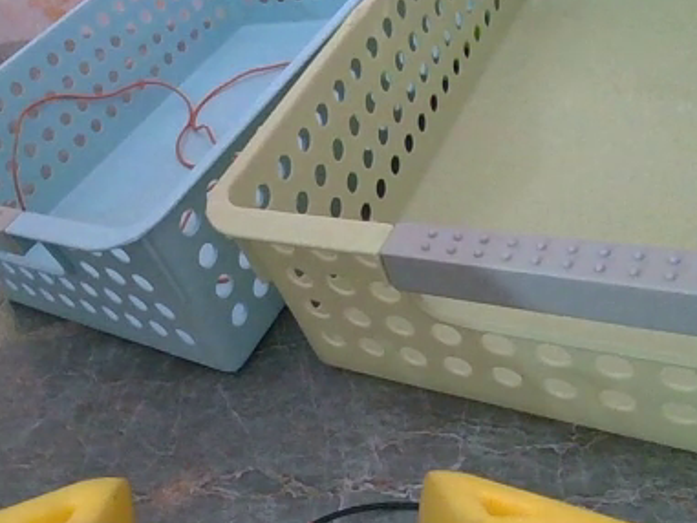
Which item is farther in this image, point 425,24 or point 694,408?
point 425,24

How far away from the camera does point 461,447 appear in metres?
0.226

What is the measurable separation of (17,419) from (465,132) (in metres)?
0.236

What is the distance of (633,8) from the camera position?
369 mm

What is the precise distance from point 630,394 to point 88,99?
34.4 centimetres

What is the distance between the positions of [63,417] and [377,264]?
0.175 m

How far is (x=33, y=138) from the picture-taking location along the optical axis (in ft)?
1.266

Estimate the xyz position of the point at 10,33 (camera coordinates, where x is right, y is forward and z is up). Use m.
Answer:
(-0.342, 0.682, 0.231)

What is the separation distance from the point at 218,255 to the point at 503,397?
102 millimetres

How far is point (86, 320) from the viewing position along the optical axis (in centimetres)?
30.8

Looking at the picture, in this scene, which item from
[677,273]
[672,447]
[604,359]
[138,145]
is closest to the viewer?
[677,273]

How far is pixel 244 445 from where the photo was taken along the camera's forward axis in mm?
249

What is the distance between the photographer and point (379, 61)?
284mm

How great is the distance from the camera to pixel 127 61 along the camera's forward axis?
432mm

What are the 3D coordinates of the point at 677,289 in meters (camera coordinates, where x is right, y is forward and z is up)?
(0.061, 0.141, -0.005)

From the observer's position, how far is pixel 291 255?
21.0cm

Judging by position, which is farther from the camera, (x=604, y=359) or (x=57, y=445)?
(x=57, y=445)

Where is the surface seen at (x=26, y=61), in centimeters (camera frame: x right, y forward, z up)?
(-17.9, 37.7, 11.2)

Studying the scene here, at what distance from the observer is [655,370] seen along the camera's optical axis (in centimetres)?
17.9

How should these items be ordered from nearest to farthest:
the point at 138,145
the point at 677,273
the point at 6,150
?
the point at 677,273
the point at 6,150
the point at 138,145

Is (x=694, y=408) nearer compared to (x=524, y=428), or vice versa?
(x=694, y=408)

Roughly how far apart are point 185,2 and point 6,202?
0.184 m
